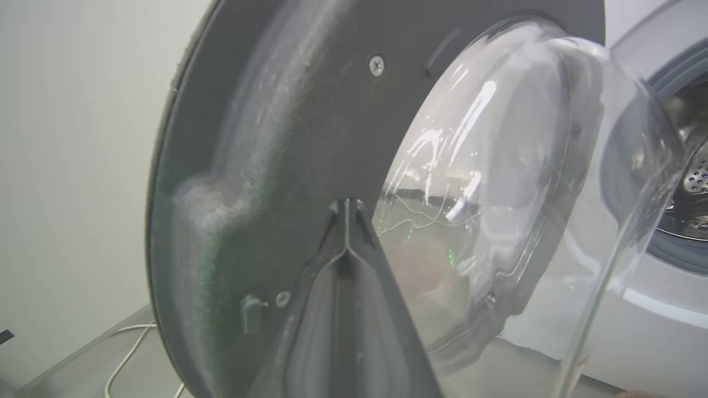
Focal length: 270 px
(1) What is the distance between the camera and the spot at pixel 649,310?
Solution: 39.7 centimetres.
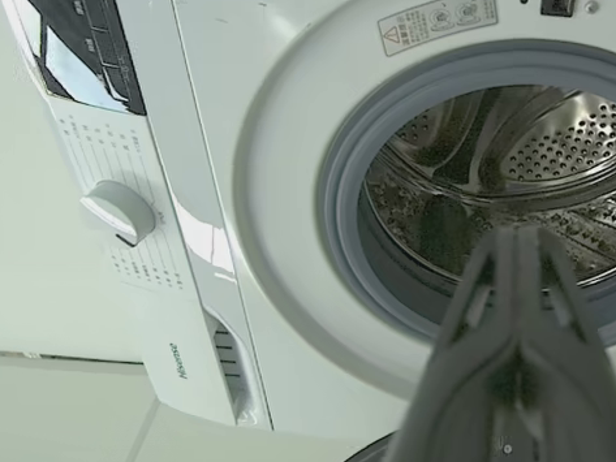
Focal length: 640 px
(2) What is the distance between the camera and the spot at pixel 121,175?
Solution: 56.3 centimetres.
